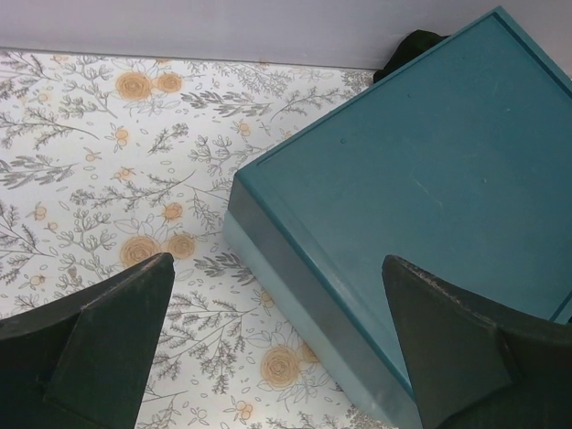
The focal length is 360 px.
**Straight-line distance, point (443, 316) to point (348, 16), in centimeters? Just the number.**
43.7

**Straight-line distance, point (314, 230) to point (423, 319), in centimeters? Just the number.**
13.5

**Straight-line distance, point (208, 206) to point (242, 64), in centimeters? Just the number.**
19.9

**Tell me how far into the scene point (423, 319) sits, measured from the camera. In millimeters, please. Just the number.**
110

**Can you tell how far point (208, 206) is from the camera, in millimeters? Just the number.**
394

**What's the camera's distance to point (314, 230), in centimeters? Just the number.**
24.1

